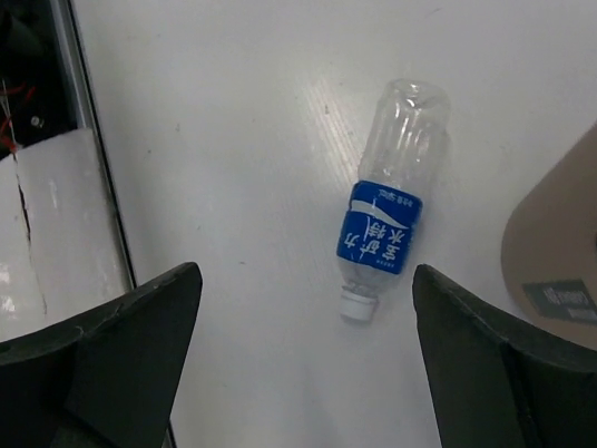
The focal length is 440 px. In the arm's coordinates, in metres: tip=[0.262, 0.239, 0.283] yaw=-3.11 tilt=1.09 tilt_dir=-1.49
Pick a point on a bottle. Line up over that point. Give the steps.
Bottle: pixel (407, 137)
Where the gripper would land: (346, 297)
Gap right in the picture ≈ 0.059 m
Gap up in the picture ≈ 0.152 m
Picture right, in the arm's axes = (cos(yaw), sin(yaw)) = (cos(-3.11), sin(-3.11)) = (-1.000, -0.032)
Picture up, in the arm's axes = (-sin(yaw), cos(yaw)) = (0.032, -1.000)
Move = gap right × picture right + gap up × picture up = 0.059 × (-1.000, -0.032) + 0.152 × (0.032, -1.000) = (-0.054, -0.154) m
Goal = tip + move = (0.262, 0.239) + (-0.054, -0.154) = (0.208, 0.085) m
Distance to move = √((-0.054)² + (-0.154)²) = 0.163 m
Lined up to begin with (within 0.02 m)? 0.163 ≥ 0.02, so no
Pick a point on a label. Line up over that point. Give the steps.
Label: pixel (382, 214)
Where the gripper would land: (346, 297)
Gap right in the picture ≈ 0.032 m
Gap up in the picture ≈ 0.066 m
Picture right, in the arm's axes = (cos(yaw), sin(yaw)) = (cos(-3.11), sin(-3.11)) = (-1.000, -0.032)
Picture up, in the arm's axes = (-sin(yaw), cos(yaw)) = (0.032, -1.000)
Move = gap right × picture right + gap up × picture up = 0.032 × (-1.000, -0.032) + 0.066 × (0.032, -1.000) = (-0.030, -0.067) m
Goal = tip + move = (0.262, 0.239) + (-0.030, -0.067) = (0.232, 0.172) m
Distance to move = √((-0.030)² + (-0.067)²) = 0.073 m
Lined up to begin with (within 0.02 m)? 0.073 ≥ 0.02, so no
